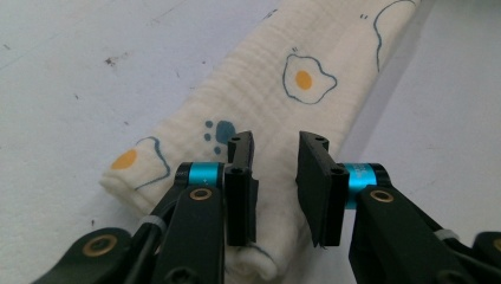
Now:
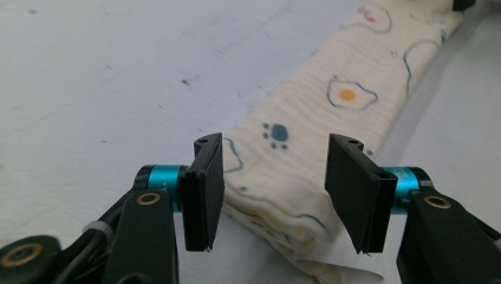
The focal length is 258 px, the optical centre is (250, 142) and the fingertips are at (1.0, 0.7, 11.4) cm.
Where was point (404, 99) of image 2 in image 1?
[374, 74]
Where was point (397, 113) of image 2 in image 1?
[364, 92]
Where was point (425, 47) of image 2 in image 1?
[401, 6]
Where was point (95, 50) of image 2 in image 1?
out of view
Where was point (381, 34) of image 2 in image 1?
out of view
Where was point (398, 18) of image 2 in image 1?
out of view
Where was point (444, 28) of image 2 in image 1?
out of view
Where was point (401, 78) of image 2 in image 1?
[369, 50]
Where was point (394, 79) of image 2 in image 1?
[359, 53]
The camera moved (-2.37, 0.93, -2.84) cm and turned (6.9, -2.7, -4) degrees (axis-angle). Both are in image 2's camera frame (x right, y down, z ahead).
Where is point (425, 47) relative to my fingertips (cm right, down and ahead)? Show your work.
In image 1: (401, 6)
Lens distortion: small
With the camera's turn undone = (401, 6) rotated by (-6.9, 2.7, 4) degrees = (417, 51)
Shift in x = 417 - 425 = -8 px, too small to triangulate
Depth by eye ≈ 20.3 cm
Right of the camera ≈ 14.0 cm
Down from the camera ≈ -7.5 cm
From the fingertips = (right, down, depth) - fingertips = (14.0, -7.5, 20.3) - (1.0, 0.7, 11.4) = (13.0, -8.2, 8.9) cm
Is that point where the fingertips would close? no
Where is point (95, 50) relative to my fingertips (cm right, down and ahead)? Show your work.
In image 1: out of view, so can't triangulate
Depth by eye ≈ 19.2 cm
Right of the camera ≈ -11.7 cm
Down from the camera ≈ -6.9 cm
From the fingertips = (right, down, depth) - fingertips = (-11.7, -6.9, 19.2) - (1.0, 0.7, 11.4) = (-12.7, -7.6, 7.8) cm
Is that point where the fingertips would close? no
